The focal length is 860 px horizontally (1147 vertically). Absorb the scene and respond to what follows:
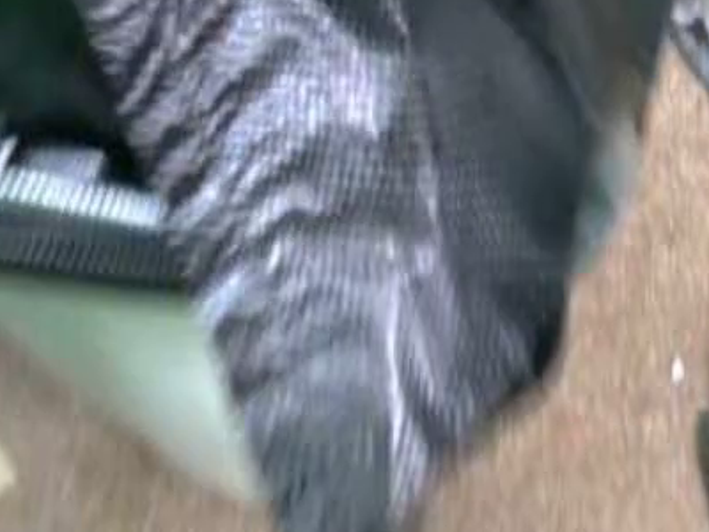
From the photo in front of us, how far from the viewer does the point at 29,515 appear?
38.3 centimetres

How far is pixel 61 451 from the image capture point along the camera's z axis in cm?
39.1

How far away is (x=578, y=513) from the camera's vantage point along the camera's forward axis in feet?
1.08

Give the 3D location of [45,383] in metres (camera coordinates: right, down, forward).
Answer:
(-0.135, 0.041, 0.406)

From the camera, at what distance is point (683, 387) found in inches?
13.23

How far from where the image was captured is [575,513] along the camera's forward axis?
32.8 centimetres

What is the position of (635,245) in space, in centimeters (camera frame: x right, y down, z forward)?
(12.2, -0.7, 36.3)

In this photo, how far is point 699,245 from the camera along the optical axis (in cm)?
35.6

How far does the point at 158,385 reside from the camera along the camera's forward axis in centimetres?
27.0

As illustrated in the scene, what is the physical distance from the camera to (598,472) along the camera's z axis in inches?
13.07

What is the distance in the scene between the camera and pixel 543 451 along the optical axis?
0.34 m

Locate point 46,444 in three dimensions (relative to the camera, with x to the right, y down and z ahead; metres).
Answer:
(-0.131, 0.059, 0.394)
